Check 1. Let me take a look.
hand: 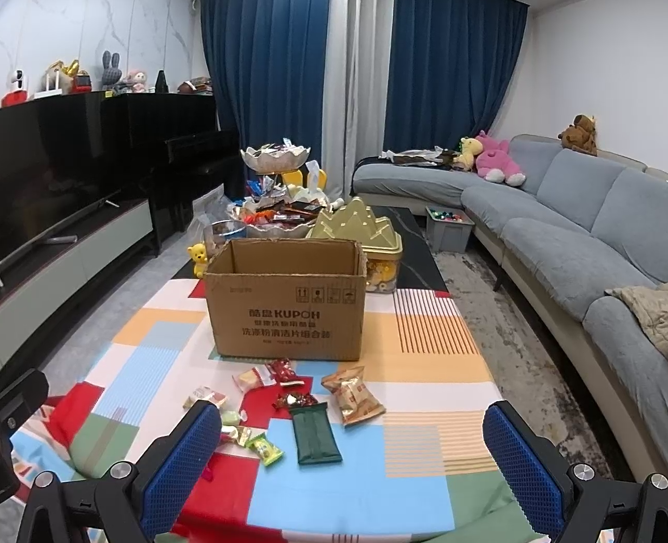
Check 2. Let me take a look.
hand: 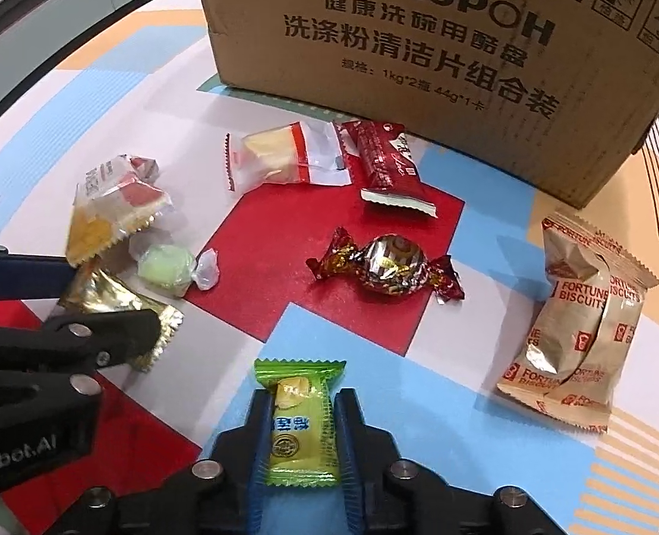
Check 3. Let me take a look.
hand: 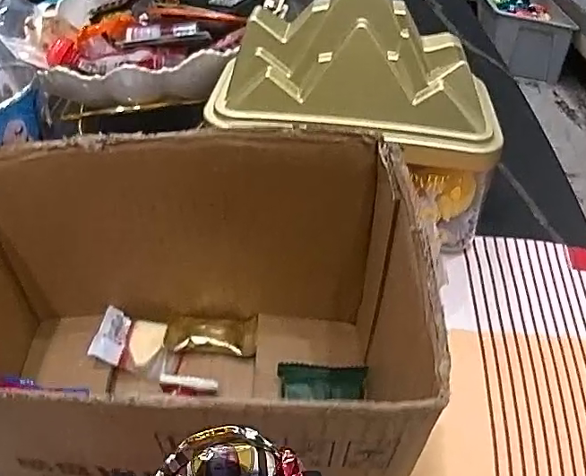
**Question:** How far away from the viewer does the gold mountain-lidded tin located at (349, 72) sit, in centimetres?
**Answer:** 35.4

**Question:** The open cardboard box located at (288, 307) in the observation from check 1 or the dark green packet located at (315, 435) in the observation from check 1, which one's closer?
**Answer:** dark green packet

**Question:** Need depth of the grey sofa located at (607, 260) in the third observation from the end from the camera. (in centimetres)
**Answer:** 93.5

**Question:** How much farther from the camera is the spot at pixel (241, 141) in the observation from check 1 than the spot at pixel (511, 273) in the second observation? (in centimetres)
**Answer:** 259.2

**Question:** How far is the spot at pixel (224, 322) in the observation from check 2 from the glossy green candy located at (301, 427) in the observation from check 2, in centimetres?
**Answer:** 5.5

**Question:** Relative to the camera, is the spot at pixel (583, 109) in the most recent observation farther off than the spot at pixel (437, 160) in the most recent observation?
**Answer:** yes

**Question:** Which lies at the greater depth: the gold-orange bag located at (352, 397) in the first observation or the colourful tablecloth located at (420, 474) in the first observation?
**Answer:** gold-orange bag

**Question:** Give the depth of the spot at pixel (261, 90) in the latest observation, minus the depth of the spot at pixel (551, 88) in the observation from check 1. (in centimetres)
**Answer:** -159.0

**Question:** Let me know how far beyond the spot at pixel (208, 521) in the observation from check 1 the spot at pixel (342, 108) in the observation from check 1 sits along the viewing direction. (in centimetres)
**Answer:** 233.8

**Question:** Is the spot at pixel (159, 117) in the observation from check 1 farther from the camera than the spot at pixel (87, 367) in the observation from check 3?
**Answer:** yes

